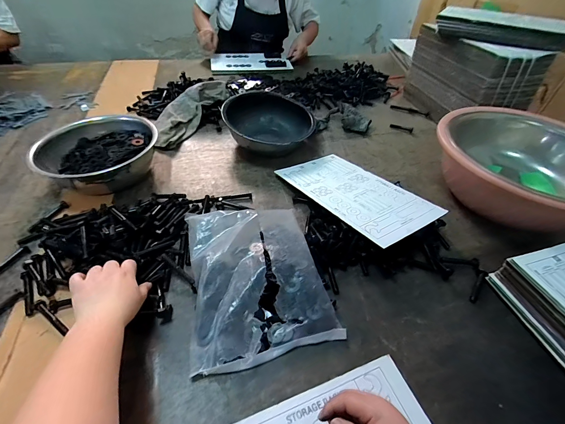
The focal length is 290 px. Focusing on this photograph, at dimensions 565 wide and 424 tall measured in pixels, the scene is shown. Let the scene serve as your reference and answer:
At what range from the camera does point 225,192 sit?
0.657 metres

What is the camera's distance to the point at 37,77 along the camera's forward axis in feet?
3.634

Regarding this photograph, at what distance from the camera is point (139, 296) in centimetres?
39.2

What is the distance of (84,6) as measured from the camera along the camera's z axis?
1828 mm

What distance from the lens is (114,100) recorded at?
959 millimetres

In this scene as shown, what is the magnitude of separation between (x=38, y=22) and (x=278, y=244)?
2.403 metres

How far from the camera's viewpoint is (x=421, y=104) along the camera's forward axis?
3.321 ft

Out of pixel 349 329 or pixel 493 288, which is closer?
pixel 349 329

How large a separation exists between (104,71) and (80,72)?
0.284 ft

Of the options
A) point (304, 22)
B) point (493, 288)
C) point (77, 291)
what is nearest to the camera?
point (77, 291)

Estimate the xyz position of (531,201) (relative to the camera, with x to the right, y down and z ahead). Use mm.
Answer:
(435, -19, 502)

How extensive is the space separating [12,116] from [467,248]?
1252 millimetres

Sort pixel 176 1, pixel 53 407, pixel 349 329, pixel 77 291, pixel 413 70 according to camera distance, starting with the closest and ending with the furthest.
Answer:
pixel 53 407, pixel 77 291, pixel 349 329, pixel 413 70, pixel 176 1

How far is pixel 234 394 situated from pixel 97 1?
243.3 centimetres

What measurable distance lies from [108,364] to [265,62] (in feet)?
4.162

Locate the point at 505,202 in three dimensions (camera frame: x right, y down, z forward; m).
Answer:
(0.426, -0.017, 0.549)

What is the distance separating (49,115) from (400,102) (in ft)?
3.977

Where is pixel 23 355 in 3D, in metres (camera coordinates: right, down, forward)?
(-0.354, 0.196, 0.394)

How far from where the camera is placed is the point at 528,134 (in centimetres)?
67.7

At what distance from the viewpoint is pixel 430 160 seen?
80.8 centimetres

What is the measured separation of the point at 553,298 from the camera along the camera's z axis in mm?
409

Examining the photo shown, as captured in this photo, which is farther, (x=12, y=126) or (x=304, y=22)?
(x=304, y=22)

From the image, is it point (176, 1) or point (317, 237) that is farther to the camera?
point (176, 1)
